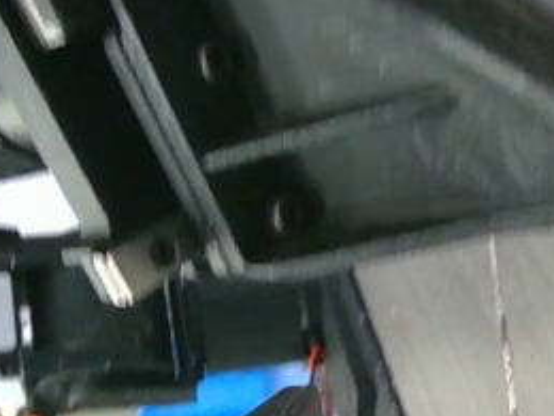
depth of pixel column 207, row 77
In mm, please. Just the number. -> 162
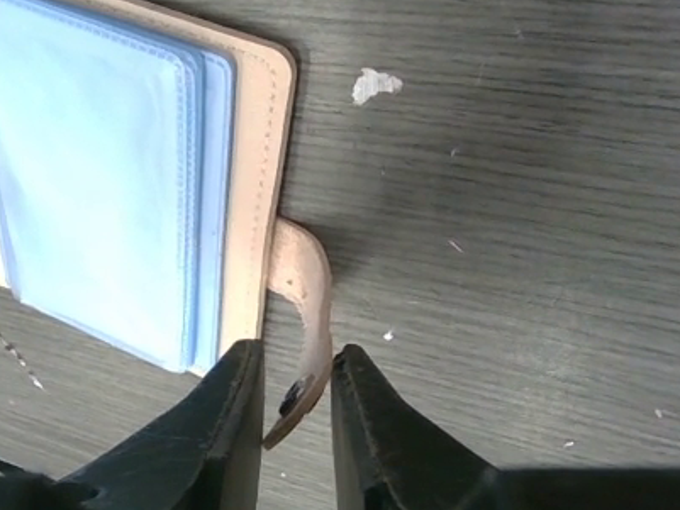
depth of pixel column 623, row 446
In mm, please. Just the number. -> 168
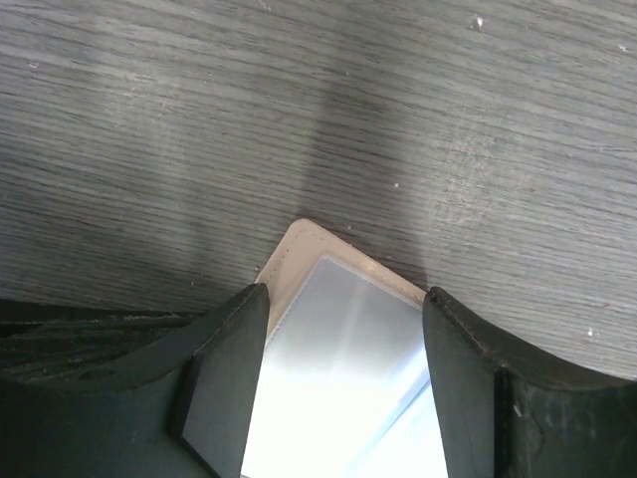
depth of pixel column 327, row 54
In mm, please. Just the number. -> 126
